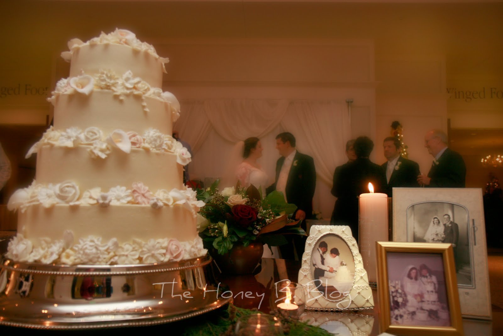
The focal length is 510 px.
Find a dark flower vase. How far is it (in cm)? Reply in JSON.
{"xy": [239, 259], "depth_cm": 145.2}
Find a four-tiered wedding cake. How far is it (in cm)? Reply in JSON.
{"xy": [108, 166], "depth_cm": 111.2}
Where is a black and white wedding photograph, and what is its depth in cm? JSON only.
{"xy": [445, 232], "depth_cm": 102.6}
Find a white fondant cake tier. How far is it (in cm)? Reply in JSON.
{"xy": [107, 222], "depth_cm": 108.0}
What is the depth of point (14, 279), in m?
1.053
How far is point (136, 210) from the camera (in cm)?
110.3
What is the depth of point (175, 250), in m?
1.118
